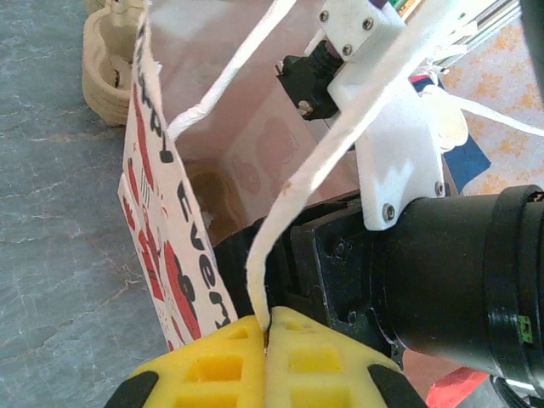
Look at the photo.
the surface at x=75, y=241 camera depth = 314 mm
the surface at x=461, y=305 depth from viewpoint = 93 mm
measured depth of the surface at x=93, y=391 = 284 mm
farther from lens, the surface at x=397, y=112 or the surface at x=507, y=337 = the surface at x=397, y=112
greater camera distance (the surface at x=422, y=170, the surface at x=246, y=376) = the surface at x=422, y=170
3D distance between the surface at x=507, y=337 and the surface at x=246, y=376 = 70 mm
